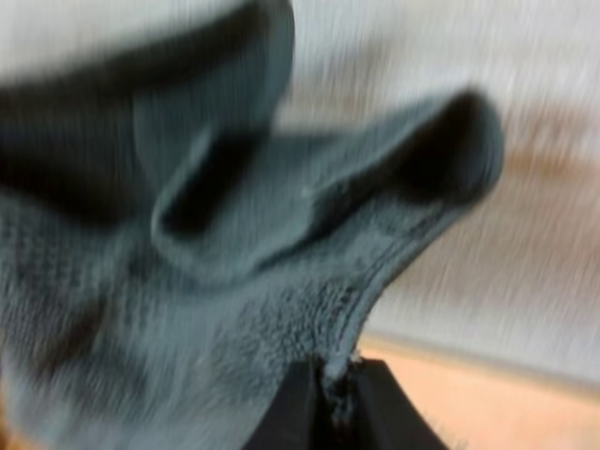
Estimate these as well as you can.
In the actual world, the point at (424, 335) is how far from the point at (334, 34)?
Answer:
8.5 in
Find the real distance, not the image one, between the point at (394, 301) and the point at (391, 290).
Answer:
0.3 in
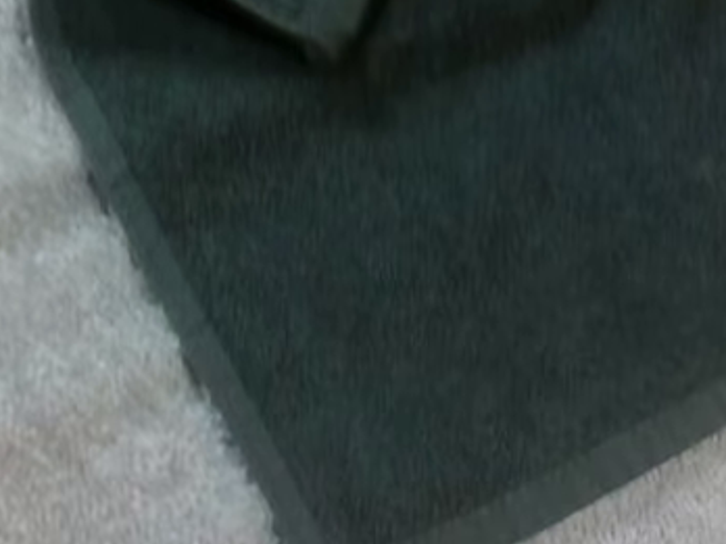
In the actual world, the point at (195, 530) is how far from the point at (708, 51)?
Answer:
7.8 in
Find the real distance, not the image one, between the point at (722, 153) and the point at (608, 201).
Answer:
1.6 in
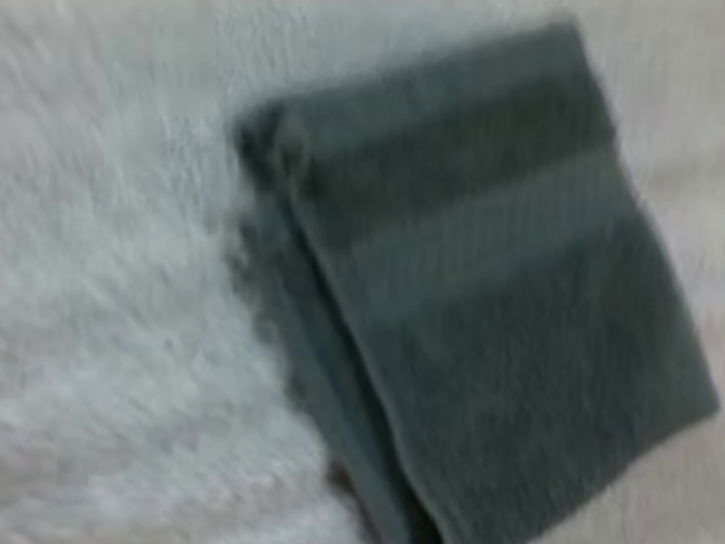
In the actual world, the point at (397, 72) is how far from the point at (315, 476)?
Answer:
4.8 in
Find the real distance, not the image one, between the point at (55, 35) and the point at (349, 353).
Answer:
4.2 in
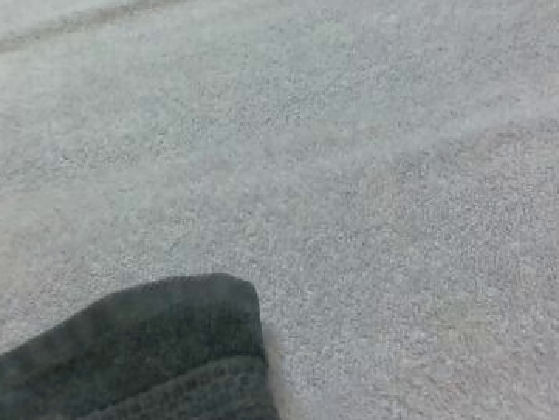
In the actual world, the point at (517, 369) is how far from the point at (133, 73)?
Answer:
8.3 in
Find the real distance, not the image one, between the point at (185, 355) and the point at (163, 13).
Answer:
7.7 in
